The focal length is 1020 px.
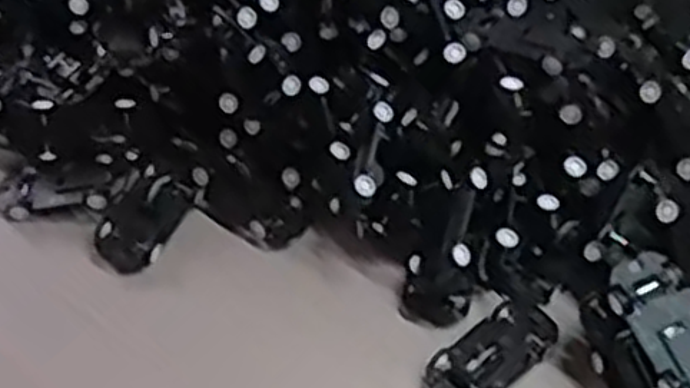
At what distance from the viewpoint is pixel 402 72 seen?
48.4cm

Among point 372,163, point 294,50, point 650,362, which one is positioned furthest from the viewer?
point 294,50

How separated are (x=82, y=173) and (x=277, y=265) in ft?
0.34

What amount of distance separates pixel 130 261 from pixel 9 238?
60mm

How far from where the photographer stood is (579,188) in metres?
0.46

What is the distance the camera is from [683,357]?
404 mm

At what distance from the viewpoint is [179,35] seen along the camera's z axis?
0.48 m

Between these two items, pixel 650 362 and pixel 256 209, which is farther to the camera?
pixel 256 209

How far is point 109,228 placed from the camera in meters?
0.47

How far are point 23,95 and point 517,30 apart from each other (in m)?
0.24

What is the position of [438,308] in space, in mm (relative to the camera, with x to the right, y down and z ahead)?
(41, 51, 451)

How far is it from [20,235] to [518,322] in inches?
9.08

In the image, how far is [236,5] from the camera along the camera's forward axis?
464mm

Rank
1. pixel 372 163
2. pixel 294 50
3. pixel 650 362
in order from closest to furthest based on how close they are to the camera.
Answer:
pixel 650 362 < pixel 372 163 < pixel 294 50

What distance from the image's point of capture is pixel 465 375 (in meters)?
0.42

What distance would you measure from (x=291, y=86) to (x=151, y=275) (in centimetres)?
11.0

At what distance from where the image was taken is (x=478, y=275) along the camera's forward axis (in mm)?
462

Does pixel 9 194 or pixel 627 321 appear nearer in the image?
pixel 627 321

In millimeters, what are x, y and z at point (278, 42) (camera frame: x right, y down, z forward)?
(-32, -72, 485)

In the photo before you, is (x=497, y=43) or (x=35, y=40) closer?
(x=497, y=43)

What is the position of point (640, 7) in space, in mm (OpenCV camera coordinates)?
(147, -93, 517)

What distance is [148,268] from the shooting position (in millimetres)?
462

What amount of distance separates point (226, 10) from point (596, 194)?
0.19 meters
